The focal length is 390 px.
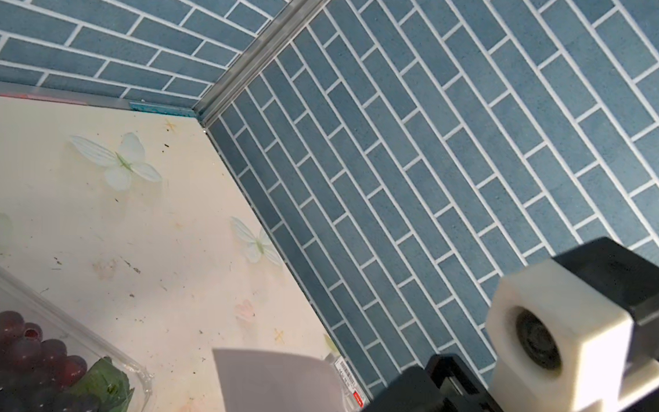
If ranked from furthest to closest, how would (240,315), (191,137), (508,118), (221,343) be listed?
(191,137)
(508,118)
(240,315)
(221,343)

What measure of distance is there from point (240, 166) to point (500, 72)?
497 mm

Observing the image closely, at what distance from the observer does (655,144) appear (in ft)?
1.722

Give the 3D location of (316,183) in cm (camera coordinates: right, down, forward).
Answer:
(-2.5, -3.7, 73.1)

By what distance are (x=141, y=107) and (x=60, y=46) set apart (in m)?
0.166

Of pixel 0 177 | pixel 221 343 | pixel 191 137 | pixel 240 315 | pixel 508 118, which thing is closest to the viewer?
pixel 0 177

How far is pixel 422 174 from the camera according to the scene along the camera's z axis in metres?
0.655

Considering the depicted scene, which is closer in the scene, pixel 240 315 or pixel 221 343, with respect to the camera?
pixel 221 343

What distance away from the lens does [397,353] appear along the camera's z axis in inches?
28.06

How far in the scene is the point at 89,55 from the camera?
51.3cm

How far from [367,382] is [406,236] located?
0.276 meters

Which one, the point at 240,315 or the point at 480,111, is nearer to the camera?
the point at 240,315

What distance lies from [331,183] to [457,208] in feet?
0.743

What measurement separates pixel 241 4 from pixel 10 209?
1.309 feet

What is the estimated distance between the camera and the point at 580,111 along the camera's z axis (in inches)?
21.84

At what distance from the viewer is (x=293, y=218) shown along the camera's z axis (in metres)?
0.757

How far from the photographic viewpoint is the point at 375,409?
5.63 inches

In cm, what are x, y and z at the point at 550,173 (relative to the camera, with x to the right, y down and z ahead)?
(33.7, -4.5, 58.1)

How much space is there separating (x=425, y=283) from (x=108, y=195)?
19.49 inches

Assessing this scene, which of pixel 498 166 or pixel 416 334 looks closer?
pixel 498 166

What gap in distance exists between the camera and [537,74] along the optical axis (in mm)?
571

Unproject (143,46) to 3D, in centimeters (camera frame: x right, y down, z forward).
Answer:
(-26.0, -20.9, 55.5)

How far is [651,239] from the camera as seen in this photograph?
541mm
